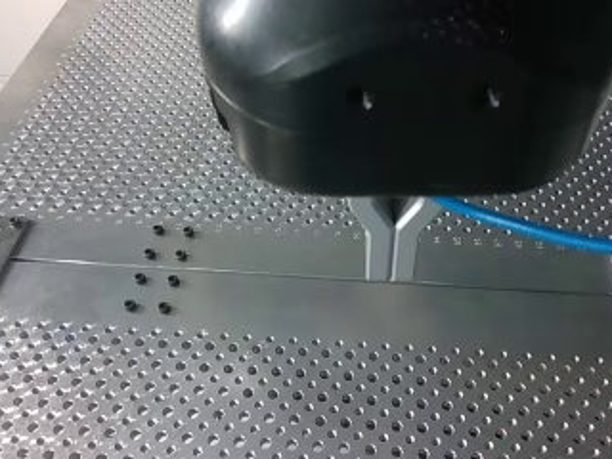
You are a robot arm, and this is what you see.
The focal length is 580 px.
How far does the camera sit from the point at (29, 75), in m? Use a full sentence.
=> From the lens, the point at (29, 75) is about 0.774 metres away.
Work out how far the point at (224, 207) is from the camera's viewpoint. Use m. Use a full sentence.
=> The photo places the point at (224, 207) at a depth of 0.609 metres.
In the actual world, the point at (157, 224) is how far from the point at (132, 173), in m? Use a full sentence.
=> The straight-line distance between the point at (157, 224) and the point at (132, 173) is 0.087 metres.
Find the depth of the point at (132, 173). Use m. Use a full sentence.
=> The camera sees the point at (132, 173) at a depth of 0.647 metres.
